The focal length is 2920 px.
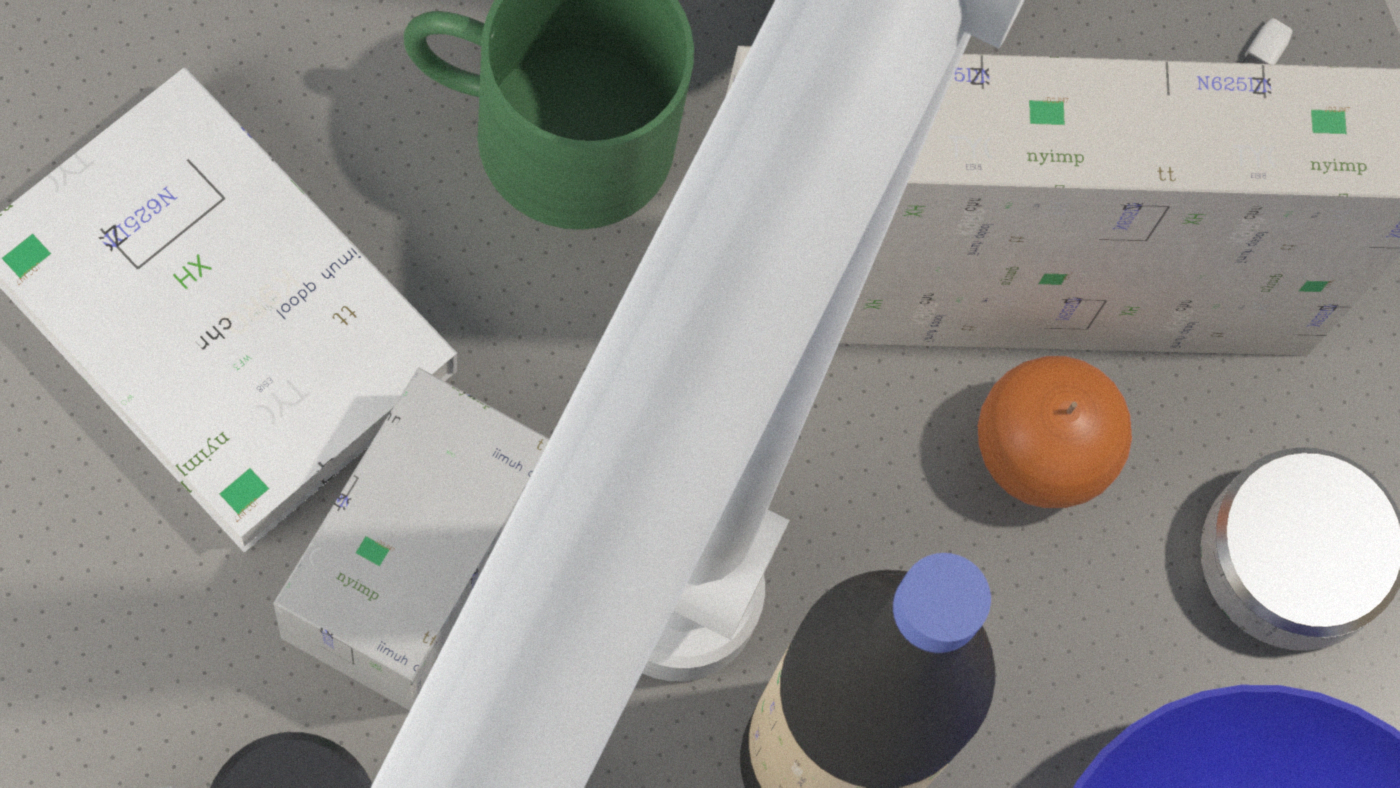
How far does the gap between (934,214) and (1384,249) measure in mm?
191

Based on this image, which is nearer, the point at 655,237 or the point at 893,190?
the point at 655,237

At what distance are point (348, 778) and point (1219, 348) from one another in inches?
17.84

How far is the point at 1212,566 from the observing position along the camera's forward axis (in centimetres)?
127.2

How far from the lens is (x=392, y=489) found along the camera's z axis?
3.942 ft

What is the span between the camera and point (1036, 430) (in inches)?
48.92

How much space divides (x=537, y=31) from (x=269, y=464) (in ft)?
0.757

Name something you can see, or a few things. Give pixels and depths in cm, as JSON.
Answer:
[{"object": "bottle", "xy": [877, 682], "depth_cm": 102.8}, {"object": "mug", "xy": [573, 96], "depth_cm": 132.9}]

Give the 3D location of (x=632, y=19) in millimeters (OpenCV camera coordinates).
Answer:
(-30, -166, 1292)

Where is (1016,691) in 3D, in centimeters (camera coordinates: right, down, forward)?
(13.7, 12.9, 126.8)

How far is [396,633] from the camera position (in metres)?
1.184

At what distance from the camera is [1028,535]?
4.231ft

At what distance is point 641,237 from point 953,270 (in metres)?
0.166

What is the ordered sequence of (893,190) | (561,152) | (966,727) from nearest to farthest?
(893,190)
(966,727)
(561,152)

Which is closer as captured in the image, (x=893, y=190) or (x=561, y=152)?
(x=893, y=190)

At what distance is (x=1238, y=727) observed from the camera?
1.241 metres

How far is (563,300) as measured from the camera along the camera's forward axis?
1303mm

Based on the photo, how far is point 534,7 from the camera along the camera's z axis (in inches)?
50.38
